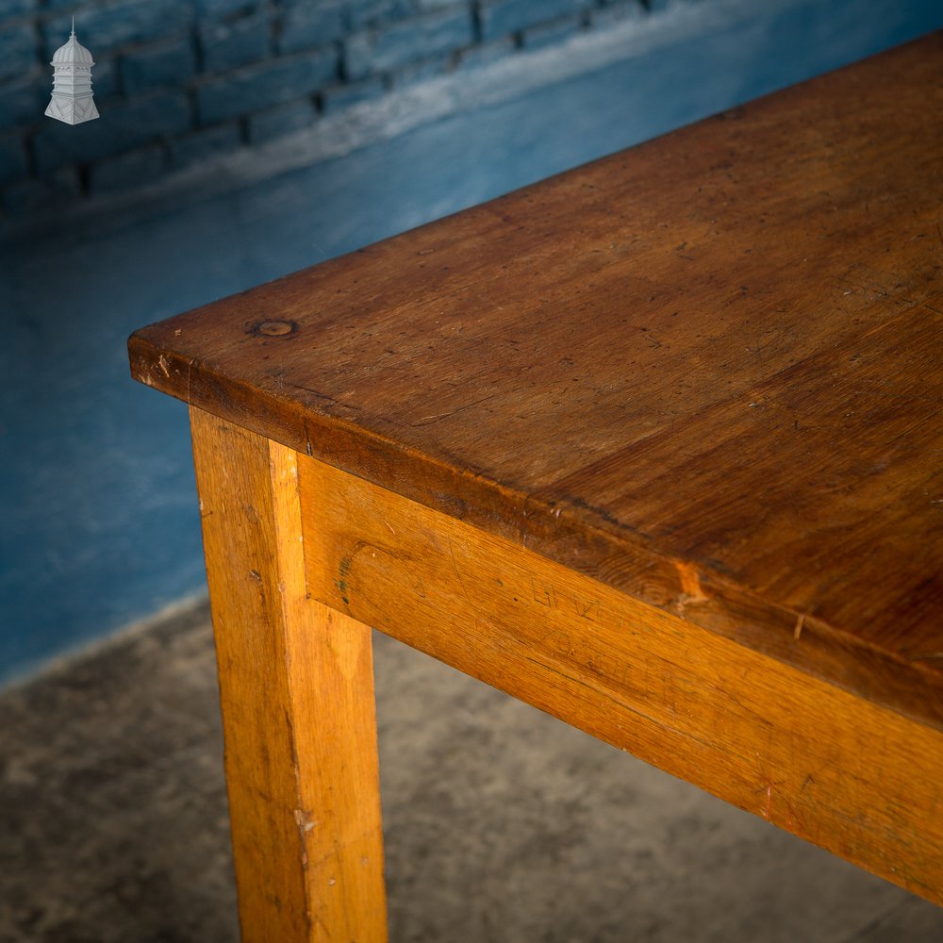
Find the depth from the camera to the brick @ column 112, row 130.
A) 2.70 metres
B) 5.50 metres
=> A
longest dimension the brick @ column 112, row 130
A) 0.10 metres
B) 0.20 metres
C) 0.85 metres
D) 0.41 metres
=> B
